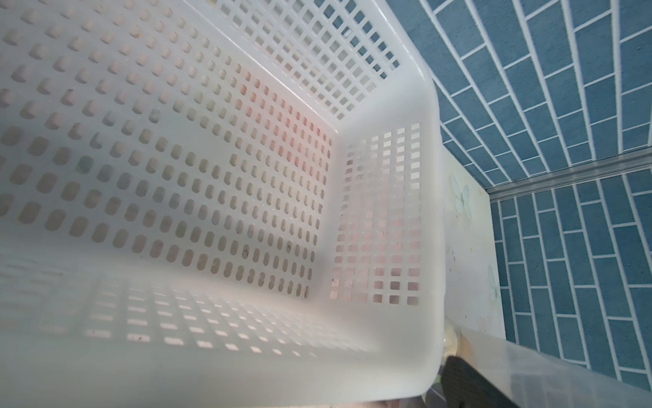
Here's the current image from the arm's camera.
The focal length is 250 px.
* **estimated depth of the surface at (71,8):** 153 millimeters.
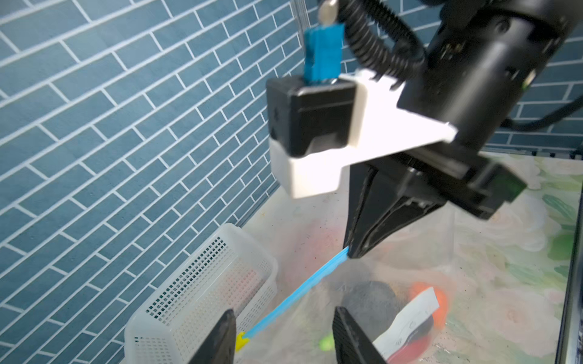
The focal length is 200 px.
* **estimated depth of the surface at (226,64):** 591 millimeters.
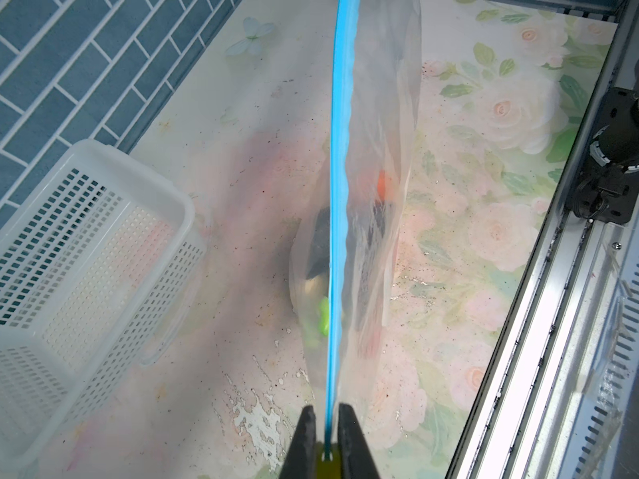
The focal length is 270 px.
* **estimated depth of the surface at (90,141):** 419 millimeters.
